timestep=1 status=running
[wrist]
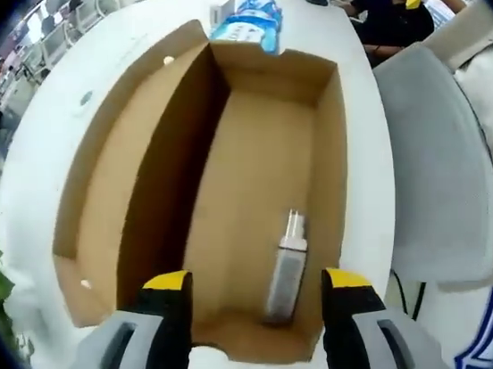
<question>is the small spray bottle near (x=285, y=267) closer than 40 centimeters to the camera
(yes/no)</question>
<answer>Yes.</answer>
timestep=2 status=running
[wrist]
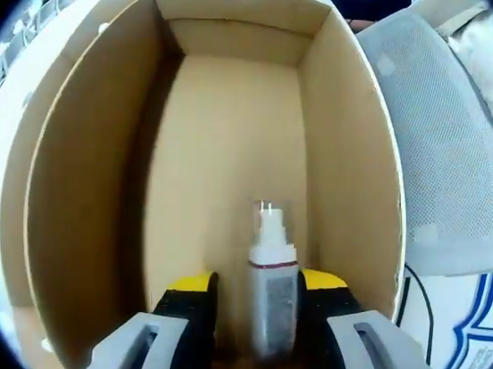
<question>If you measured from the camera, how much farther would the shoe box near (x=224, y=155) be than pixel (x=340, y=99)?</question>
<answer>4.1 centimeters.</answer>
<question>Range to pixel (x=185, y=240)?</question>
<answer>12.5 centimeters.</answer>
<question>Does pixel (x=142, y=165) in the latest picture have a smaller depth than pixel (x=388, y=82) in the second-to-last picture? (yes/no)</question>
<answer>Yes.</answer>
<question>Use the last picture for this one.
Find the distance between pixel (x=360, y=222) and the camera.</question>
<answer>8.3 centimeters.</answer>
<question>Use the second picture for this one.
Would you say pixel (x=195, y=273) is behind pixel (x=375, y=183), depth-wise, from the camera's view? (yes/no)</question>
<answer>Yes.</answer>
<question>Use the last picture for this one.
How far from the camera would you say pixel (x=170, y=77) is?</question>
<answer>15.2 centimeters.</answer>
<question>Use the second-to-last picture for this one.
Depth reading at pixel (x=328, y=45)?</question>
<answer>31.3 centimeters.</answer>
